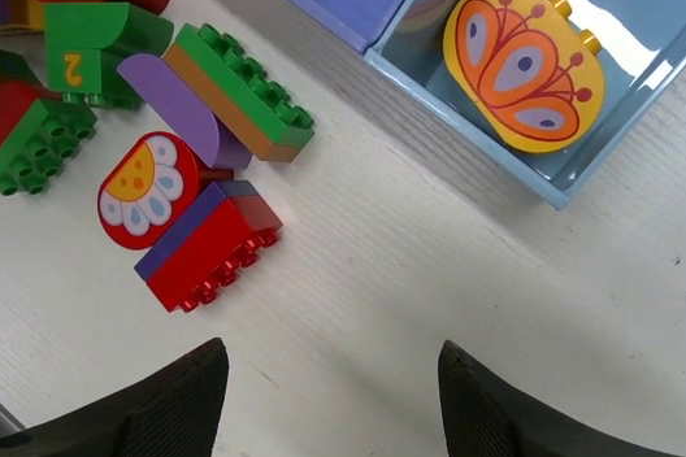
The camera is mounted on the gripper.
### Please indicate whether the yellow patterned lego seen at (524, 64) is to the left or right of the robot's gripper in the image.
right

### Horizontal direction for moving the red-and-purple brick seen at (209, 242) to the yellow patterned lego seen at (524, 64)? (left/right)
right

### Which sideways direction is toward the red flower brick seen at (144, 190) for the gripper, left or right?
left

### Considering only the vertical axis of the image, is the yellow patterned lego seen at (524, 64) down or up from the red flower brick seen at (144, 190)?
up

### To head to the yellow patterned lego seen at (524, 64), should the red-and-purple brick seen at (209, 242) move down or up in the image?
up

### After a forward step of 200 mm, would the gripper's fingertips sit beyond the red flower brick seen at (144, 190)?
Yes

